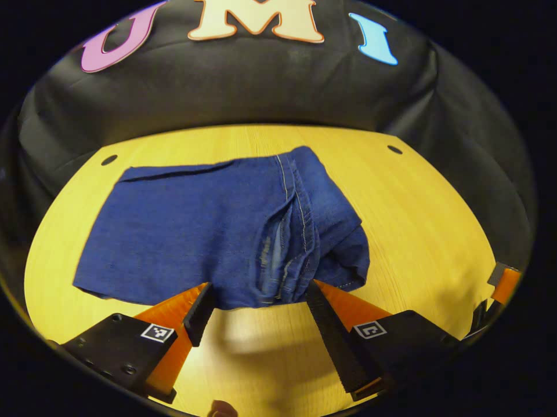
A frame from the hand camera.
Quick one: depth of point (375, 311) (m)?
0.079 m or so.
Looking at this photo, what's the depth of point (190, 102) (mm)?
348 mm from the camera.
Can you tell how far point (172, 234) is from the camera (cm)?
About 18.2 cm.
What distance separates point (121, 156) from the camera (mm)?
The camera is 326 mm from point (121, 156).
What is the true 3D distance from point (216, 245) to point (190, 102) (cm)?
About 41.1 cm apart.
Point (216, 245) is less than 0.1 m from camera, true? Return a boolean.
False
